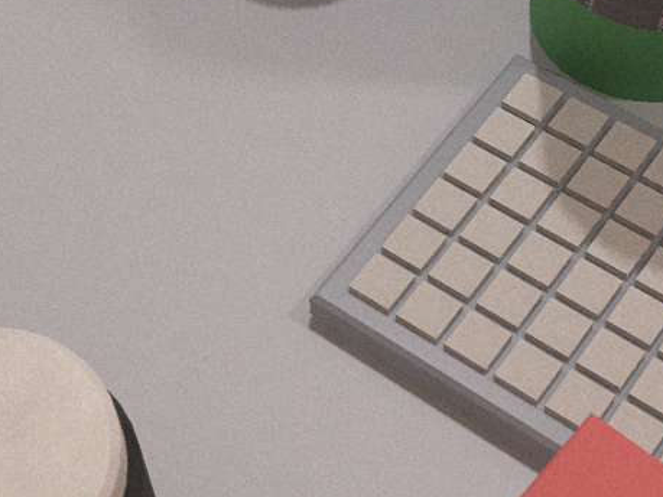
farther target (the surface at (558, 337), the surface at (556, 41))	surface at (556, 41)
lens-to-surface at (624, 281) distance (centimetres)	48.7
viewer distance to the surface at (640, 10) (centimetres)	50.4
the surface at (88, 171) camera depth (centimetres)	53.2
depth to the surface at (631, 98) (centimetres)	54.4
